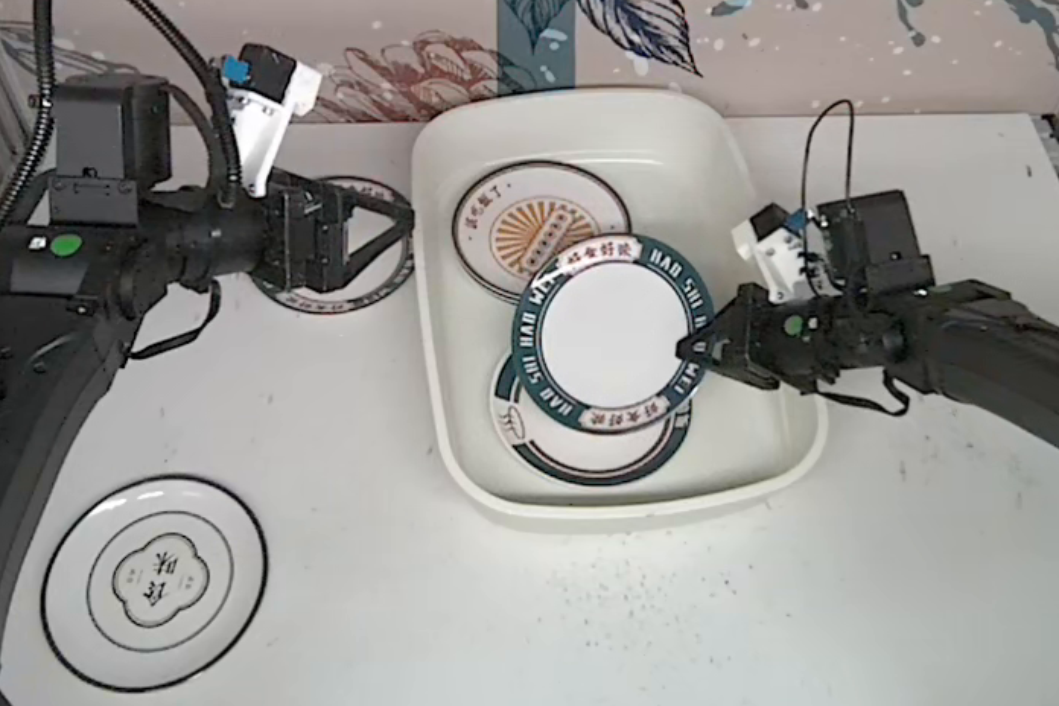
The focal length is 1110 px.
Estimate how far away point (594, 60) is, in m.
1.217
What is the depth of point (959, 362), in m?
0.675
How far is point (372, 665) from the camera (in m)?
0.865
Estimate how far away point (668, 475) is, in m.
0.950
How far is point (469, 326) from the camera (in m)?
1.058
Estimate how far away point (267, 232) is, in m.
0.691
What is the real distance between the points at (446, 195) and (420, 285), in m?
0.180
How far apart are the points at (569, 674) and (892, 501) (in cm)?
31.8
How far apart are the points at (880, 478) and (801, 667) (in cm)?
18.7
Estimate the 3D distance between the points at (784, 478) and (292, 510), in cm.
41.0
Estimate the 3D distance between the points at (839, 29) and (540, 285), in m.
0.471
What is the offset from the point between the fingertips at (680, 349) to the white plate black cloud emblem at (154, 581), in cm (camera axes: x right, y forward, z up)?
-43.7, -3.9, -18.6
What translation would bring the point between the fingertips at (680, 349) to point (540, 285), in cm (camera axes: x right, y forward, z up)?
-11.7, 5.4, 5.2
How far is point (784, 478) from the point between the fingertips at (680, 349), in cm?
13.9
